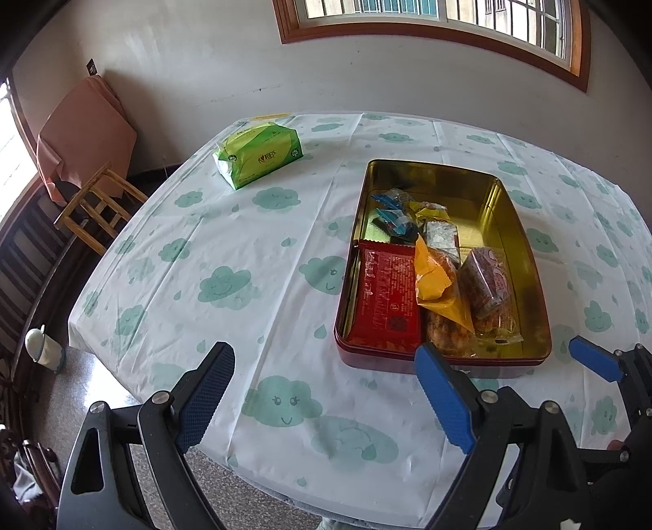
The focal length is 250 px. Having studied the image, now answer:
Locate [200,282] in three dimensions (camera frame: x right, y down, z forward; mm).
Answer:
(-149, 7, 276)

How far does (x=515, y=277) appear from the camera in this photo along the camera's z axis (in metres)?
0.21

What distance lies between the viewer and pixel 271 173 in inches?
15.20

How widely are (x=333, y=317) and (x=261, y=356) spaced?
0.08 metres

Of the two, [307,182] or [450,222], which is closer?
[450,222]

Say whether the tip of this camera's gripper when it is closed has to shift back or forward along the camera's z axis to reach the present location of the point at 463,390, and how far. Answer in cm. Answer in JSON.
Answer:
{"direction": "back", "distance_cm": 5.8}

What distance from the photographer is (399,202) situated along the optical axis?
27.2 cm

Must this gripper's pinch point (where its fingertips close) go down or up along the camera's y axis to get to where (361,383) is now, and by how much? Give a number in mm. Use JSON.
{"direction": "down", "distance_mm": 52}

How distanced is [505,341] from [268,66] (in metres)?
1.47

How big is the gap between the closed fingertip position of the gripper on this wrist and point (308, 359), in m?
0.09

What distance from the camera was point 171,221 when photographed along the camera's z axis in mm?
364

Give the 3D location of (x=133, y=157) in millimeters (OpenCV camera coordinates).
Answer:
(-1822, -1135, 1681)

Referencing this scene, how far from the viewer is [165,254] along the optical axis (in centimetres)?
31.7

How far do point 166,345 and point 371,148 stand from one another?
0.43m

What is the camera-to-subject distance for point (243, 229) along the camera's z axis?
0.32 m

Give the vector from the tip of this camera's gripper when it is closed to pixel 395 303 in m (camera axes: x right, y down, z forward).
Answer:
(0.056, -0.014, 0.062)

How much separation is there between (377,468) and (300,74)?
4.723 feet

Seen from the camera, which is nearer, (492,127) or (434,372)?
(434,372)

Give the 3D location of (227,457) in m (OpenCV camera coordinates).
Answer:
(-0.083, 0.154, 0.163)

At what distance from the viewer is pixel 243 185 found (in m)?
0.38

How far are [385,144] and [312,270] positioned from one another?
0.30m

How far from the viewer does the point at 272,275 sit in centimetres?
26.7

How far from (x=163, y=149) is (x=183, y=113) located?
460mm

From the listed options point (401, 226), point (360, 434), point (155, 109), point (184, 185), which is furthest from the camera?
point (155, 109)

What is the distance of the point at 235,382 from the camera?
203 mm

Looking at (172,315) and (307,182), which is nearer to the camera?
(172,315)

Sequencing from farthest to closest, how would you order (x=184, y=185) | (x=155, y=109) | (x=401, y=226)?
(x=155, y=109) → (x=184, y=185) → (x=401, y=226)
